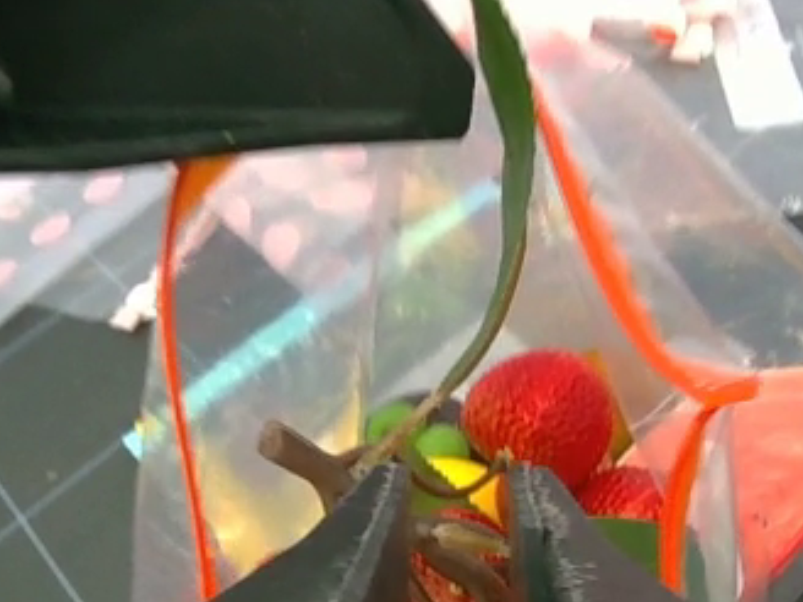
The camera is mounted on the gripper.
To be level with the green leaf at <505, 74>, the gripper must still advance 5 centimeters.
